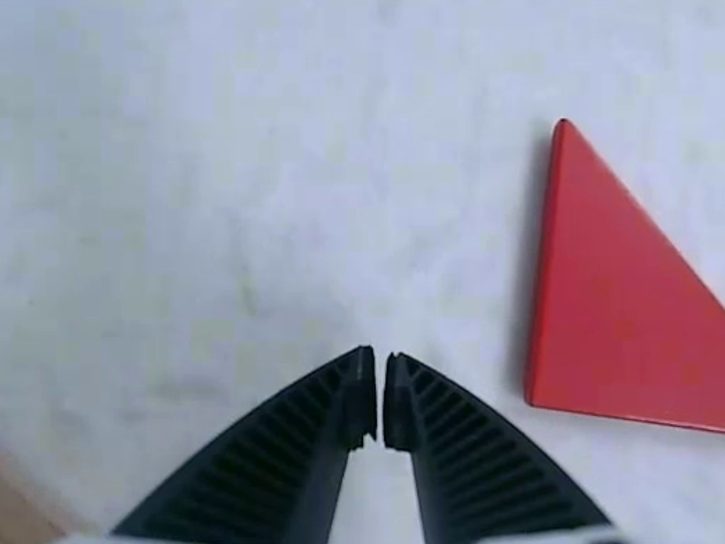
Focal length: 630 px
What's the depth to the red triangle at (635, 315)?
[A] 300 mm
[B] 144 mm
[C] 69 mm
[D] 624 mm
B
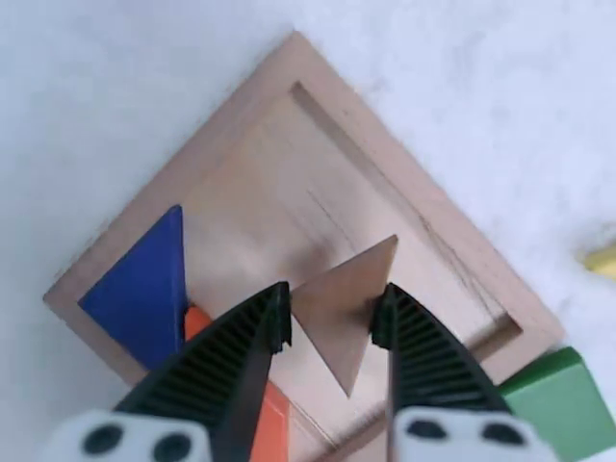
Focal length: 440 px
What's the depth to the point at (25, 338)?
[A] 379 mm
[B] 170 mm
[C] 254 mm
B
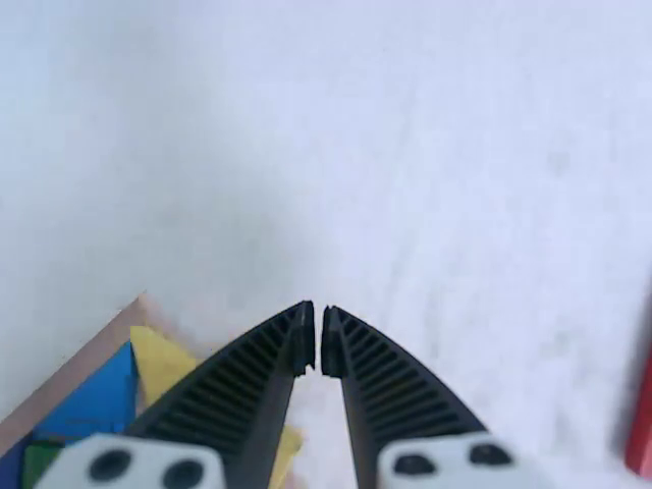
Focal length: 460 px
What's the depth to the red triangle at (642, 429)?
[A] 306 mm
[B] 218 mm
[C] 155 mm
C
